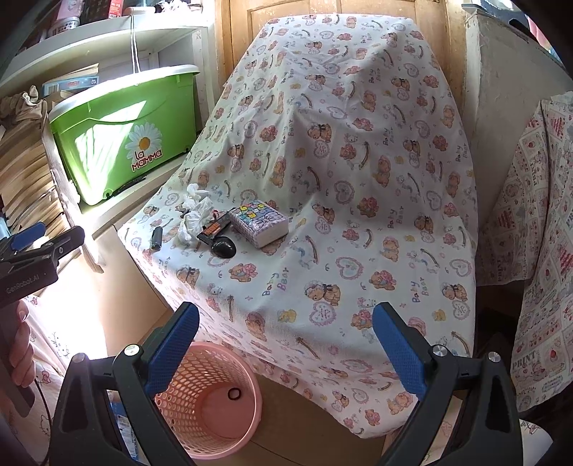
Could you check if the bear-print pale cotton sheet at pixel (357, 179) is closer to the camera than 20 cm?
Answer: nope
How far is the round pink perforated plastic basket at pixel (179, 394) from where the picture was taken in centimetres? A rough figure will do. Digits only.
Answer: 39
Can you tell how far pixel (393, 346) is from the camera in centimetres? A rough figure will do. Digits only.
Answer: 8
